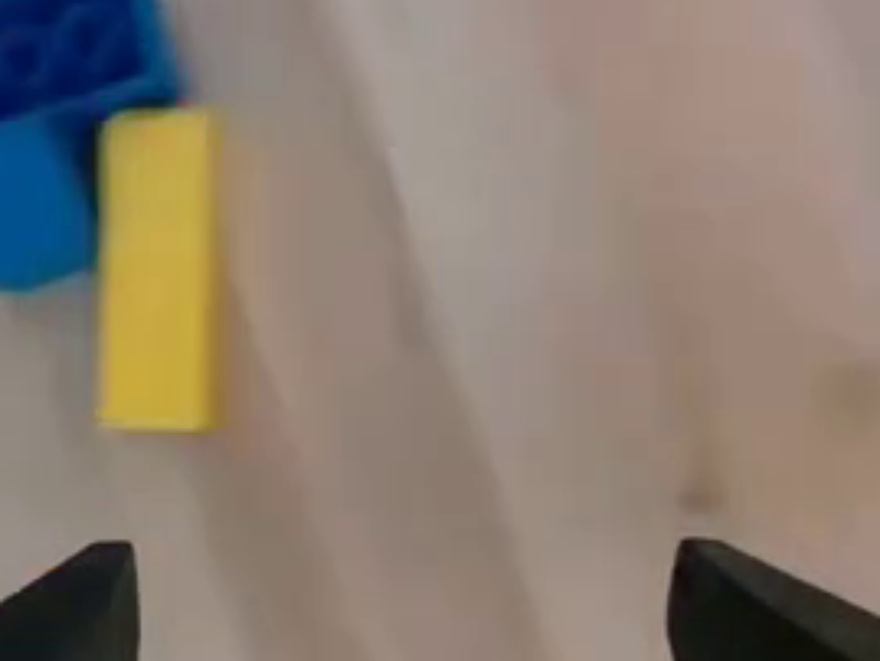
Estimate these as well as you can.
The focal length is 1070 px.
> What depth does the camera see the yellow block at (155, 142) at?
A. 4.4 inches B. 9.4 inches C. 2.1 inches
B.
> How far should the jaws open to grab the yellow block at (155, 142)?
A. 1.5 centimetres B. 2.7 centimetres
B.
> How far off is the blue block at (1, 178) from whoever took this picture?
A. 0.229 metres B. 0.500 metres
A.
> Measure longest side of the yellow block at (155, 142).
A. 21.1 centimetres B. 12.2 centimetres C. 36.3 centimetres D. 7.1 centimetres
D.
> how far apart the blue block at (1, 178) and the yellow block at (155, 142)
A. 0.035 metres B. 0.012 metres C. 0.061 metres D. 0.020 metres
A.
